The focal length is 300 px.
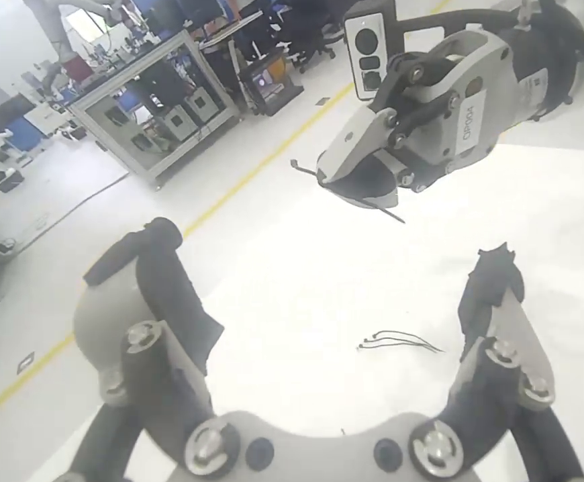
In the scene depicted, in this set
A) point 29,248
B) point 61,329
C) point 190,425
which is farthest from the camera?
point 29,248

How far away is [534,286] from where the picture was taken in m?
0.32

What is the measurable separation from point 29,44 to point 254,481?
6.41 meters

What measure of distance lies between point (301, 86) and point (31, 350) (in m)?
3.09

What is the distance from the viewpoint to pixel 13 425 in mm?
1888

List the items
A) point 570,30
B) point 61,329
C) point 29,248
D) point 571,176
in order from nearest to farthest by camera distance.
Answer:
point 570,30 < point 571,176 < point 61,329 < point 29,248

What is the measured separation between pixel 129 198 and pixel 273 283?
3.27m

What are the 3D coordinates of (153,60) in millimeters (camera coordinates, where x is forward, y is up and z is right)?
(2956, 1660, -1230)

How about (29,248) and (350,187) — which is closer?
(350,187)

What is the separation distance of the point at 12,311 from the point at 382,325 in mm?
3565

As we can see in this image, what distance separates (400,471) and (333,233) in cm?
50.2

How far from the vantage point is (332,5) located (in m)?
3.34

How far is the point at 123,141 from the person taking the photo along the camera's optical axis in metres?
2.98

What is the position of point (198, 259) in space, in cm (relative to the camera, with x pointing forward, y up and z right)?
(202.5, -12.0, -57.5)

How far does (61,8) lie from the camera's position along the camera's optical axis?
9.908 feet

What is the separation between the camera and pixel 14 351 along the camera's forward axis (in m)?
2.45

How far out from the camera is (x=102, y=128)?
2.83 meters

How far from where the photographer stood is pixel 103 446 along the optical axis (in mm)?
72

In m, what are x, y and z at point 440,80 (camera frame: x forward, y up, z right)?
(0.151, 0.086, 0.081)

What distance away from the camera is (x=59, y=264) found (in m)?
3.10

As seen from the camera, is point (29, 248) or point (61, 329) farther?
point (29, 248)

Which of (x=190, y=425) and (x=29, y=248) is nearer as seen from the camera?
(x=190, y=425)

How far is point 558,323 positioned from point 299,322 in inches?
12.85
